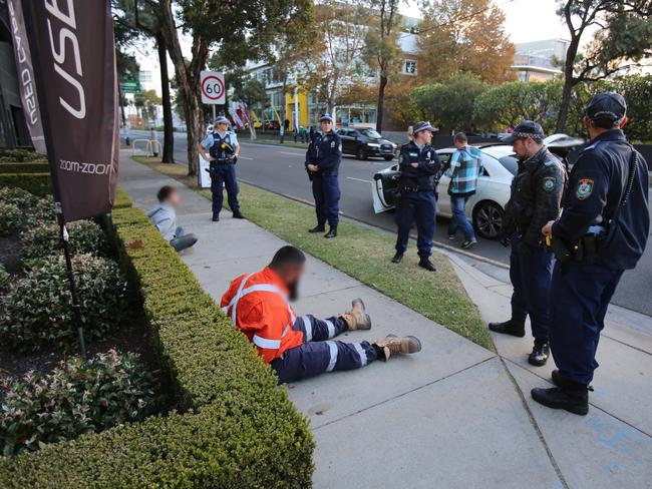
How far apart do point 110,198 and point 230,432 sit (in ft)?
5.99

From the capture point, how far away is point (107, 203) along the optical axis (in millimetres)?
2840

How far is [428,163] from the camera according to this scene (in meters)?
5.20

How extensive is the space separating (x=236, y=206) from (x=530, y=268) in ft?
19.0

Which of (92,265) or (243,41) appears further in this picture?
(243,41)

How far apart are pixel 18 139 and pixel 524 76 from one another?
6232 cm

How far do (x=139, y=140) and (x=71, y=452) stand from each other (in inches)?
1608

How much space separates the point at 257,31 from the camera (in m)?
13.6

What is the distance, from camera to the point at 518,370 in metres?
3.26

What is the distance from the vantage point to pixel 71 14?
7.91 feet

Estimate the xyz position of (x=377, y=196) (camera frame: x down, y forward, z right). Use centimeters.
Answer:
(-91, 826, 98)

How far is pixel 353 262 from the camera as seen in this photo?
5.64 metres

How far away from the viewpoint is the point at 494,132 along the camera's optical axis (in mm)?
27547

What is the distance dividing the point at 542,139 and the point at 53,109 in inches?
130

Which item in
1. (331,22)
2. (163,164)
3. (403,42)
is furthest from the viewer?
(403,42)

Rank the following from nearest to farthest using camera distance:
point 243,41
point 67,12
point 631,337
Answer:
point 67,12
point 631,337
point 243,41

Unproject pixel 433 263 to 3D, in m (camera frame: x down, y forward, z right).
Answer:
(0.25, 5.74, 1.43)

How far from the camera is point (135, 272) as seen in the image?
151 inches

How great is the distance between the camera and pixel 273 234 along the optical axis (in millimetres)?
7020

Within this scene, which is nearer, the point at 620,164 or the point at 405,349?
the point at 620,164

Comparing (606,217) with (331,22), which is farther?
(331,22)

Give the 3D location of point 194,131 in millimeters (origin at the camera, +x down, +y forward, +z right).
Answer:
(-3614, 13883, -4224)

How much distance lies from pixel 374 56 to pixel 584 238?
3094 centimetres
